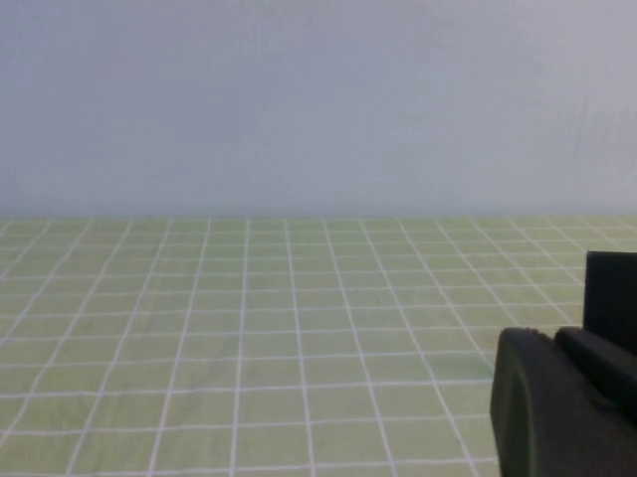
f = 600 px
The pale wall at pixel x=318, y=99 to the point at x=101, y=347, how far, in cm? 39.3 cm.
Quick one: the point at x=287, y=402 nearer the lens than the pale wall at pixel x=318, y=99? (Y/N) Y.
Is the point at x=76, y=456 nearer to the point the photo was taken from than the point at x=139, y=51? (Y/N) Y.
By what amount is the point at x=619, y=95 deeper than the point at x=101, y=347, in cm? 25.3 cm.
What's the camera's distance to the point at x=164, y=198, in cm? 77.7 cm.
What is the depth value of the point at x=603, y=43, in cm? 72.9 cm.
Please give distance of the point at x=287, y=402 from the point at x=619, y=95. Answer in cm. 59.7 cm.
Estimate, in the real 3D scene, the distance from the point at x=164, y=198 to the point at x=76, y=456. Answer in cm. 44.1 cm.
